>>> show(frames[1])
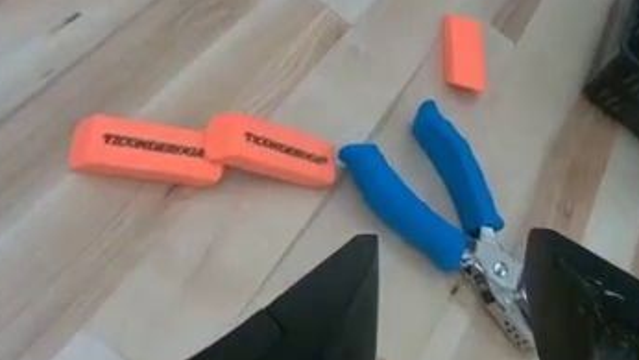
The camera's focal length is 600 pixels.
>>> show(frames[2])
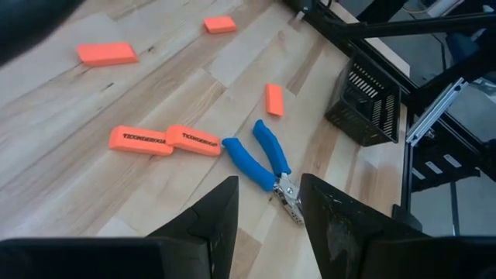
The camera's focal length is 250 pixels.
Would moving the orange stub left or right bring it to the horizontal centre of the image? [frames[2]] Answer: Right.
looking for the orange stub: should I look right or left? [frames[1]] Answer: Left.
